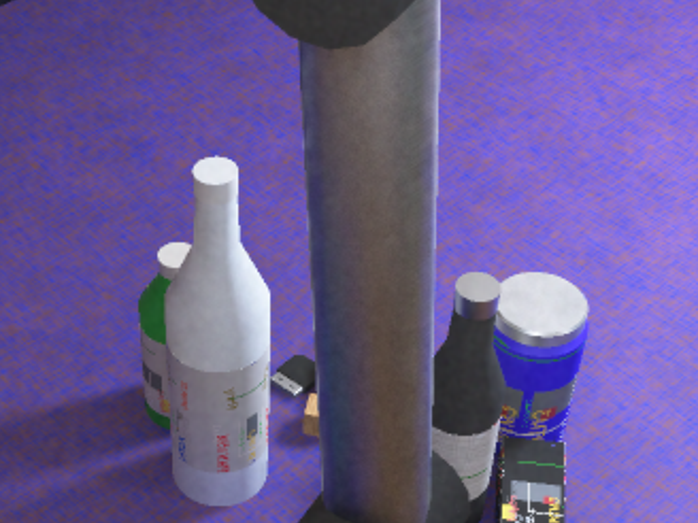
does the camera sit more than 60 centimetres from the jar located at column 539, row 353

yes

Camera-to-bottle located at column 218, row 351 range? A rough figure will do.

about 101 centimetres

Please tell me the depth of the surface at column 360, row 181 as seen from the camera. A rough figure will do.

about 72 centimetres

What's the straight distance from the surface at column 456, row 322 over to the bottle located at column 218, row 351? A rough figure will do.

about 17 centimetres

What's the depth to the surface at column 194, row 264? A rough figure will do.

about 99 centimetres

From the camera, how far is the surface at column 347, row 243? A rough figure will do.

about 75 centimetres

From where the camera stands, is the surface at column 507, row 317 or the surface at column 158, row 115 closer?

the surface at column 507, row 317

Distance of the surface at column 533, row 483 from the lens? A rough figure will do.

about 111 centimetres

